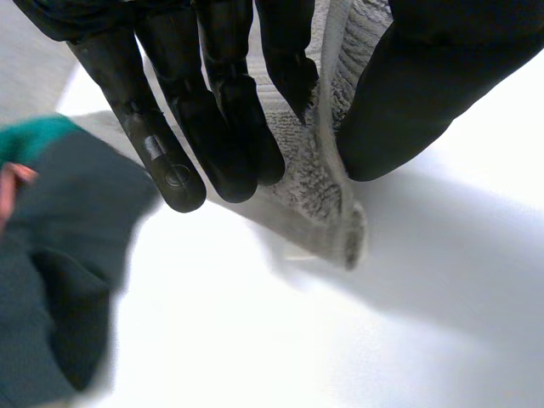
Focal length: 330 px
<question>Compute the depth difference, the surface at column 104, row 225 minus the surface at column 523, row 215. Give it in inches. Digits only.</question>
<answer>3.5</answer>
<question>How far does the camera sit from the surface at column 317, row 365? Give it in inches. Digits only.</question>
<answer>7.7</answer>
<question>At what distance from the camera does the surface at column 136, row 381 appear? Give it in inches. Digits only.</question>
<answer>9.2</answer>
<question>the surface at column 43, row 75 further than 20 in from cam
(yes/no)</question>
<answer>yes</answer>
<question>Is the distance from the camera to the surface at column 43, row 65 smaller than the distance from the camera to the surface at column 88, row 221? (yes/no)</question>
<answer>no</answer>
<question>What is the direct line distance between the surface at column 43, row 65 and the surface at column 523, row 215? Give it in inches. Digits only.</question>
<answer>29.6</answer>
